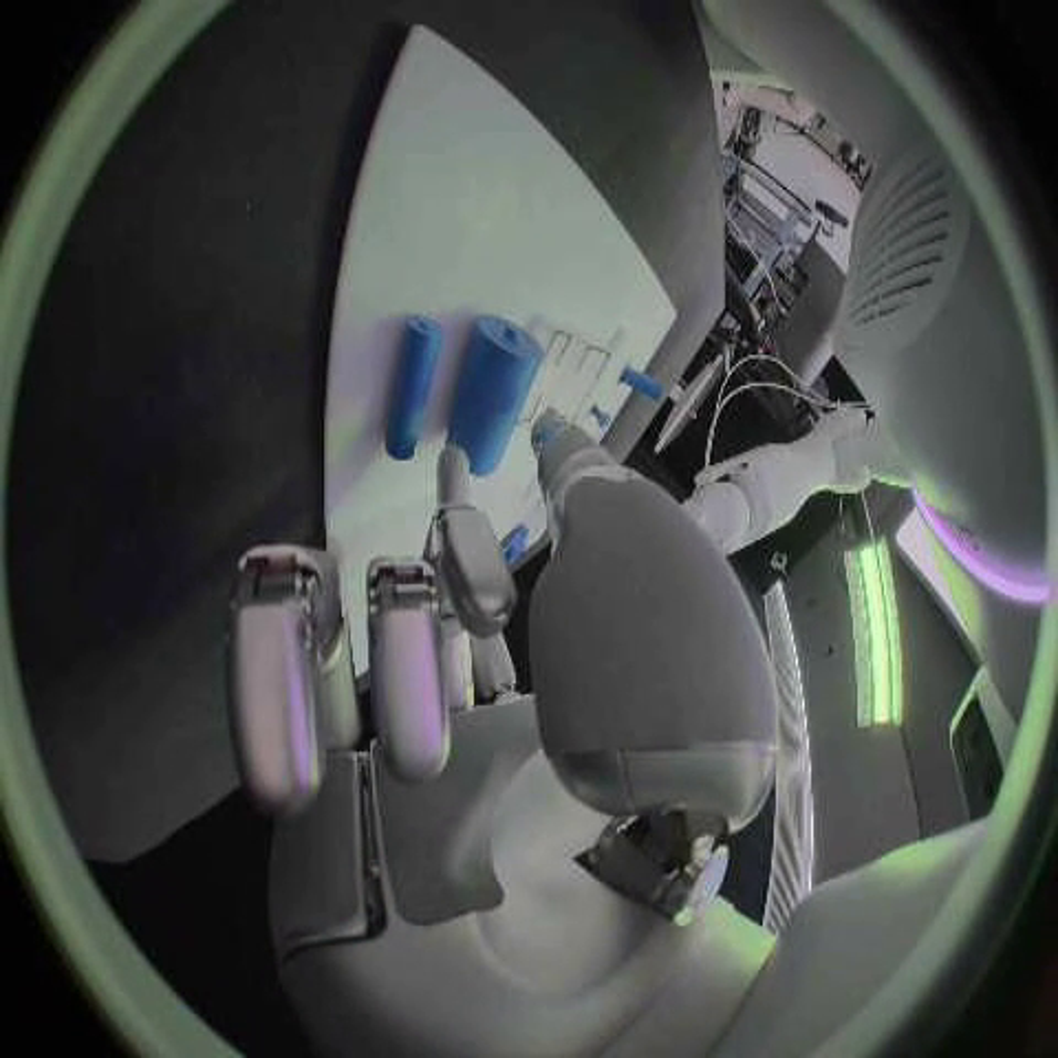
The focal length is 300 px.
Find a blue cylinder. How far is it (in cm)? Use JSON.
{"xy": [501, 362], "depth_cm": 11.5}
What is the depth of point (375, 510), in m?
0.154
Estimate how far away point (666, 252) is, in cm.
20.1
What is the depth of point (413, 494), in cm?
17.2
